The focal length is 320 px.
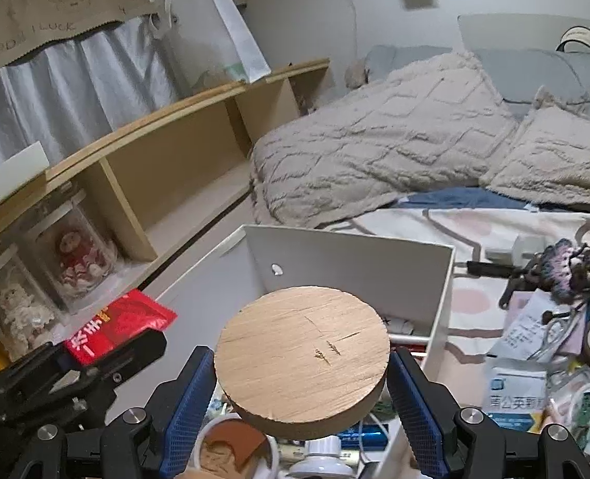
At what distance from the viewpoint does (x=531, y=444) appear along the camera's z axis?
0.06 meters

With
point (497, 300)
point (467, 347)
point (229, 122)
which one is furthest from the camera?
point (229, 122)

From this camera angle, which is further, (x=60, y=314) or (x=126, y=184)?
(x=126, y=184)

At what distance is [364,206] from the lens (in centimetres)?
58.5

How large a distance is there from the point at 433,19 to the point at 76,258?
1324 mm

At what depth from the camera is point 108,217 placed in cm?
61.8

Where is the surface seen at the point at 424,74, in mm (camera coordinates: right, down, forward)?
(312, -414, 669)

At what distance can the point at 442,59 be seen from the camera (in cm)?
66.7

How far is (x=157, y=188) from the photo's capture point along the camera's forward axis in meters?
0.87

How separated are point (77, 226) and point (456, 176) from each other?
791mm

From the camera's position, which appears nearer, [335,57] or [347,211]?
[347,211]

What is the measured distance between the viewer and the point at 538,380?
187 millimetres

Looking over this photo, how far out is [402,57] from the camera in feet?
2.57

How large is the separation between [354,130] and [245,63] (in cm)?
38.3

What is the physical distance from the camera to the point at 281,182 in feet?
2.02

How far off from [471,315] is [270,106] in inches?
38.12

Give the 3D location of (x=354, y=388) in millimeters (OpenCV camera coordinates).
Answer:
(19, 48, 95)
